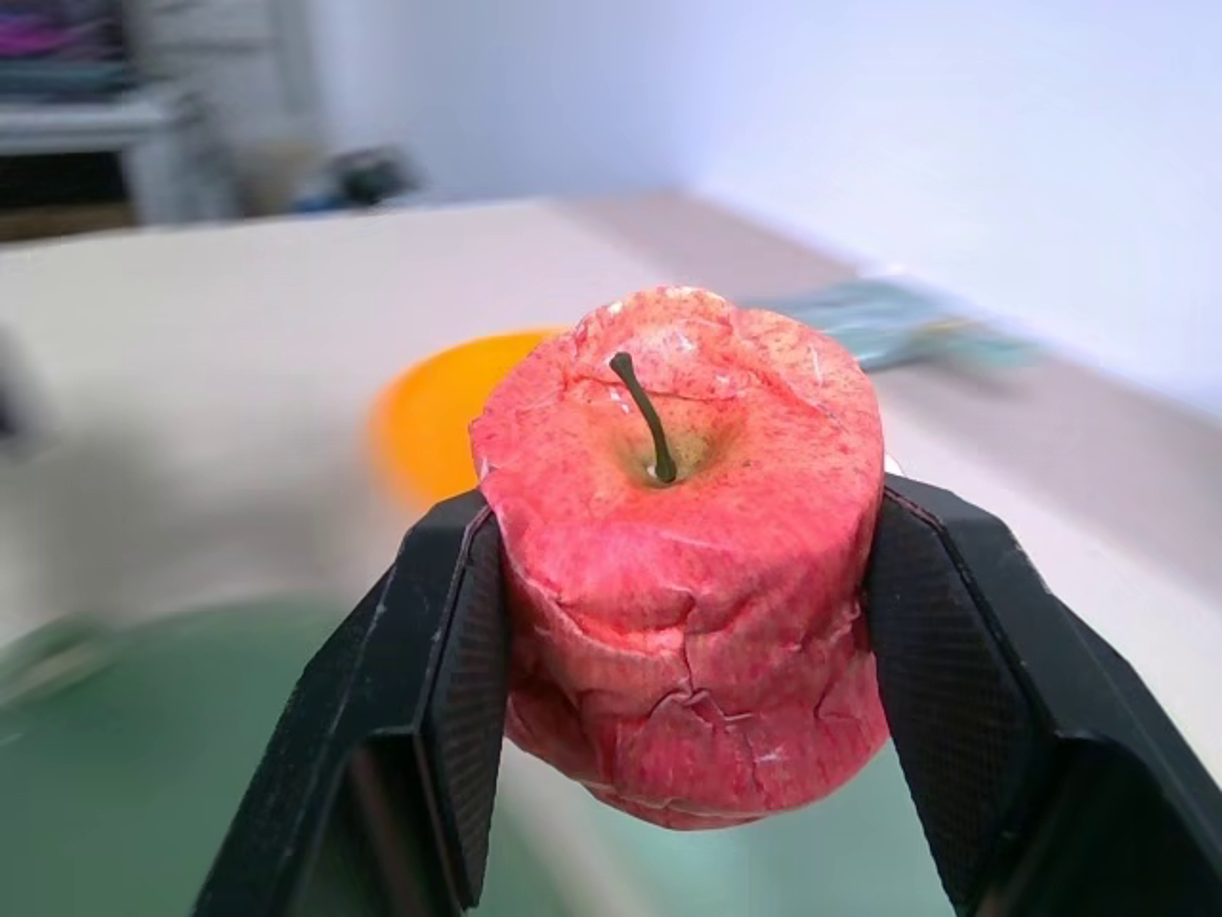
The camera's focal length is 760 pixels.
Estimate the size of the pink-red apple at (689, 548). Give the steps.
Actual size ≈ 7.0 cm
Edge pixels: (658, 289), (723, 825)
Size in the image = sqrt((723 - 658)^2 + (825 - 289)^2) = 540 px
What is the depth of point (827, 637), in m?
0.085
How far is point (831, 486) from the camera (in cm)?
8.5
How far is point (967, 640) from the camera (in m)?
0.067
